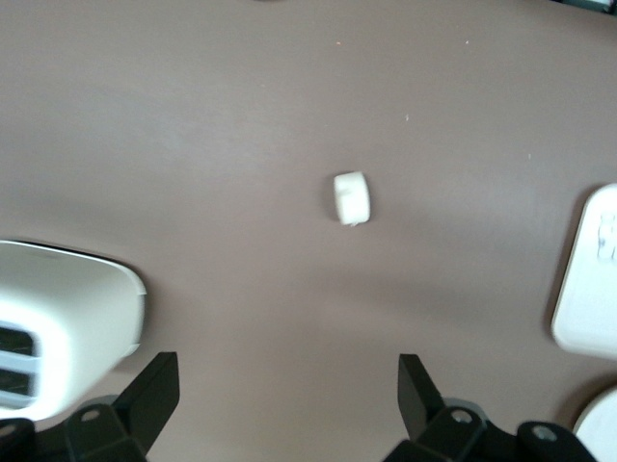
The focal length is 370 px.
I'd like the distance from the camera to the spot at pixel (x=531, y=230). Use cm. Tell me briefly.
The estimated depth of the spot at pixel (x=531, y=230) from the camera is 48.5 centimetres.

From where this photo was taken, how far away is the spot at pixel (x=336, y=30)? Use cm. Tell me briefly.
The estimated depth of the spot at pixel (x=336, y=30) from the camera is 45.1 centimetres.

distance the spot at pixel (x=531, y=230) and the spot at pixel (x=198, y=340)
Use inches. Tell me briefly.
Straight-line distance, the spot at pixel (x=531, y=230) to the spot at pixel (x=198, y=340): 18.5 inches.

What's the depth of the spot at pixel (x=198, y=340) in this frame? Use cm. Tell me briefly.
The spot at pixel (x=198, y=340) has a depth from the camera of 51.3 centimetres.

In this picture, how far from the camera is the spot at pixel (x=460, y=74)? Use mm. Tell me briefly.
The depth of the spot at pixel (x=460, y=74) is 457 millimetres.

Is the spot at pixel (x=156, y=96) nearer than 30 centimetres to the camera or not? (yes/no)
no

